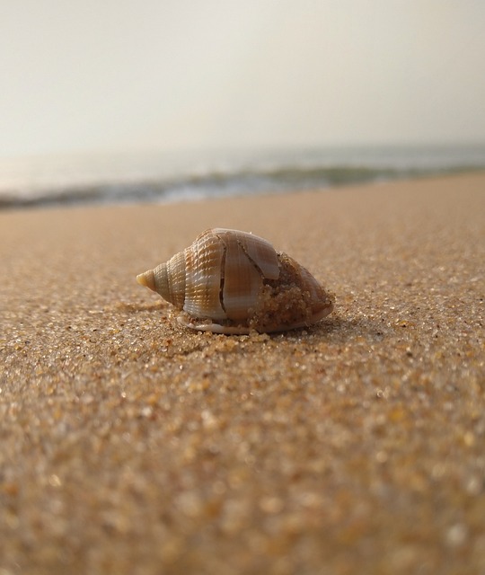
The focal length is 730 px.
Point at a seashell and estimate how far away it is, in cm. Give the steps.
Position in the image: (237, 286)
Endpoints: (136, 277), (332, 304)
Apparent size = sqrt((332 - 136)^2 + (304 - 277)^2) = 198 px
True size: about 2.7 cm
Distance from the camera = focal length * true size / apparent size = 730 * 2.7 / 198 = 10.0 cm
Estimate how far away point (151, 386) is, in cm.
8.8
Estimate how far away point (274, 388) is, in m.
0.086
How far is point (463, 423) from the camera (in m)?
0.077
